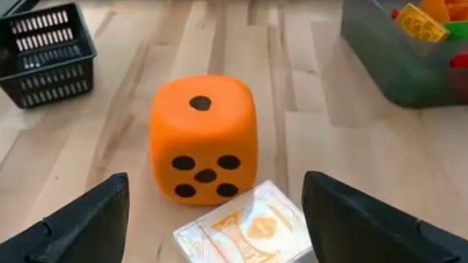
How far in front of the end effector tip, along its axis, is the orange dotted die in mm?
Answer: 167 mm
